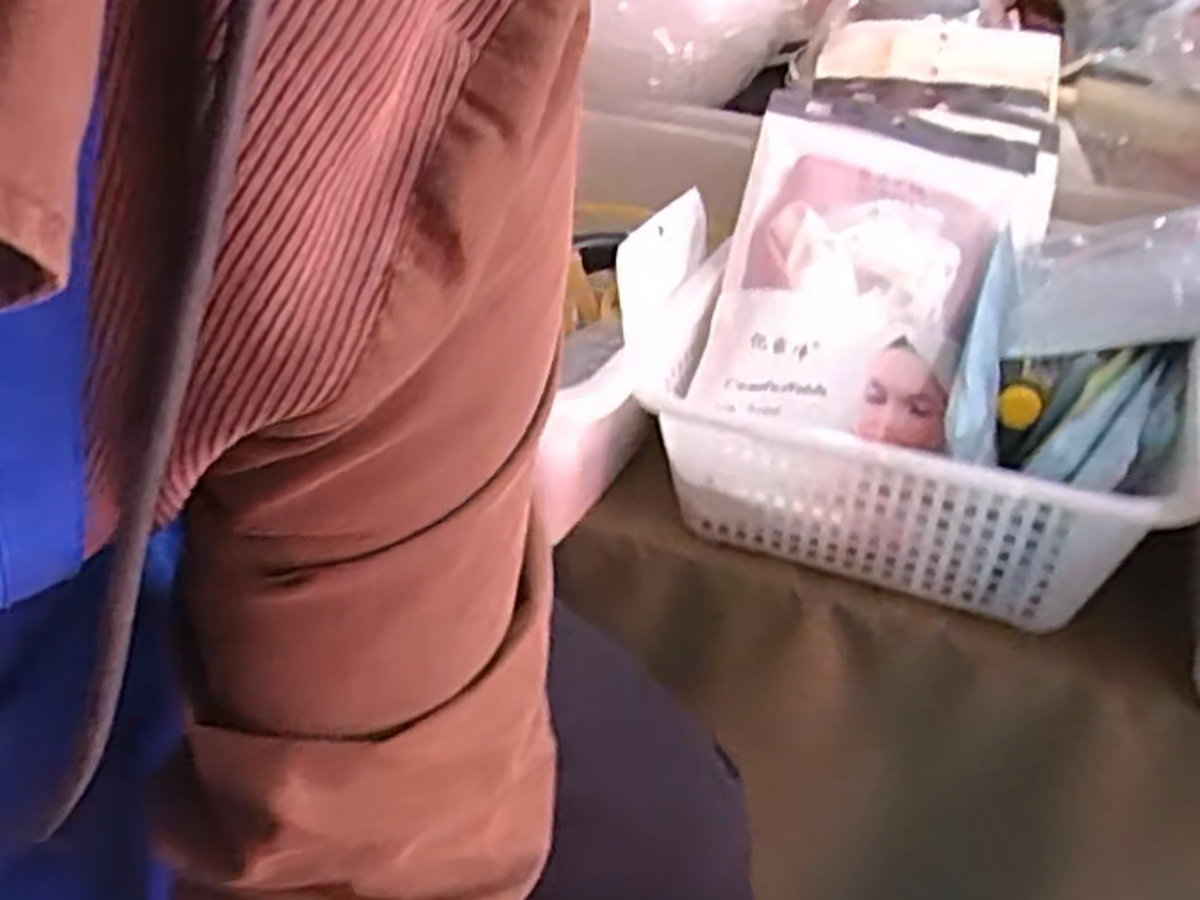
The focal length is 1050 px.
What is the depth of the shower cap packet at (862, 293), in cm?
66.1
